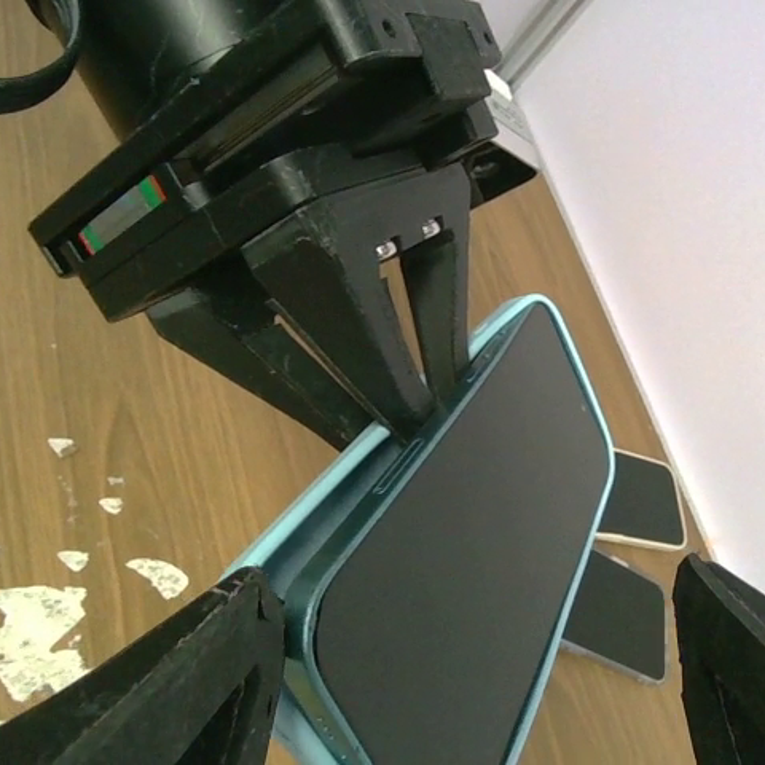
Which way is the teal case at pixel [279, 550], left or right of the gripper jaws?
Left.
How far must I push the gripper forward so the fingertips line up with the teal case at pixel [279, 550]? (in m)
Around 0.015 metres.
